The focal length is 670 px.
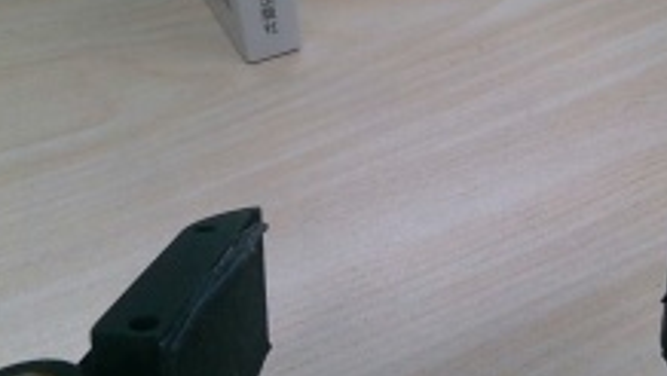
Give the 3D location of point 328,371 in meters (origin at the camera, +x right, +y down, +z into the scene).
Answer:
(-0.001, 0.039, 0.139)

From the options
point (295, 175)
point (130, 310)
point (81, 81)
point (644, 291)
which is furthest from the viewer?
point (81, 81)

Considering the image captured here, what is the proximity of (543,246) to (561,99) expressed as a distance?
51 millimetres

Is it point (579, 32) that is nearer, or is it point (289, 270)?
point (289, 270)

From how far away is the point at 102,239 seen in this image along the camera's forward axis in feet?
0.527

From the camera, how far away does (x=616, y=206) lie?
0.531 feet

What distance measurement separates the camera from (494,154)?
17.3 cm

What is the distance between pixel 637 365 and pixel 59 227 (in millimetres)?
136

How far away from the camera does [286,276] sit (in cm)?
15.3

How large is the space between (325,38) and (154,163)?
63 mm

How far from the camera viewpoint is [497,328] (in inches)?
5.63

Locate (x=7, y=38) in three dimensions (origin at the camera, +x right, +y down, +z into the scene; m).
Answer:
(-0.091, -0.042, 0.203)

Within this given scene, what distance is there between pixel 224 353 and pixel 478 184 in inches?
3.96

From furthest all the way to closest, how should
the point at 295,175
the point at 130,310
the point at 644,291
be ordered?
1. the point at 295,175
2. the point at 644,291
3. the point at 130,310

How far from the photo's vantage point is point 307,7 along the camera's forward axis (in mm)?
209

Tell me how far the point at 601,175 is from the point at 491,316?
0.172ft

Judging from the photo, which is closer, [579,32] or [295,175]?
[295,175]

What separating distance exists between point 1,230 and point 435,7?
0.443ft

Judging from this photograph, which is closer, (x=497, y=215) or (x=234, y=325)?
(x=234, y=325)

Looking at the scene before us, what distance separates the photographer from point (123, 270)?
0.510 feet

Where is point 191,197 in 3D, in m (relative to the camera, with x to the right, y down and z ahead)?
(-0.034, 0.003, 0.167)

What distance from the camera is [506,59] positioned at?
0.194 meters

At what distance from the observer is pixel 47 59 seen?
7.76 inches
